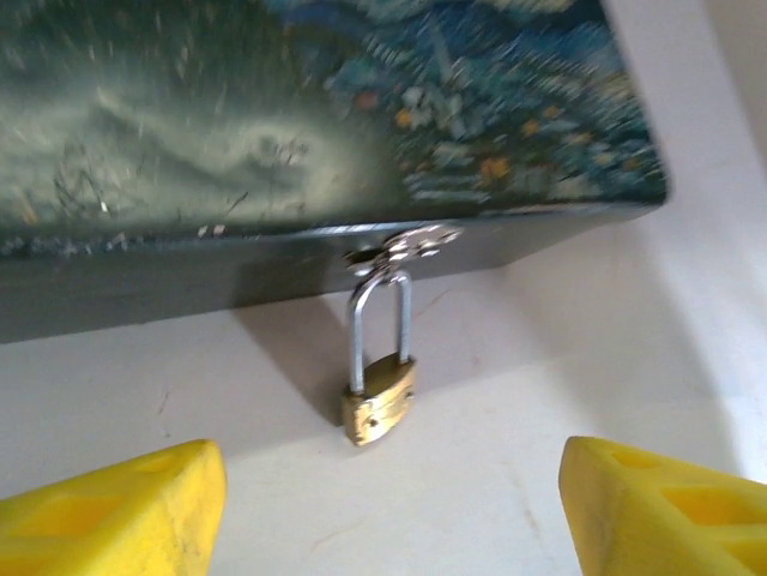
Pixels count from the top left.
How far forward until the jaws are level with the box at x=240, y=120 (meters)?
About 0.029 m.
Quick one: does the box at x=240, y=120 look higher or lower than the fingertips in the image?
Higher.
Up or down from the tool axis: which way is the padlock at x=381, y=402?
Down.
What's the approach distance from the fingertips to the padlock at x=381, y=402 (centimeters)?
About 6.2 cm.
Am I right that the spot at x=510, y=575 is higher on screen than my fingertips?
No.
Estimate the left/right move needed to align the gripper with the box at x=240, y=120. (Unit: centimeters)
Left 3.0 cm.
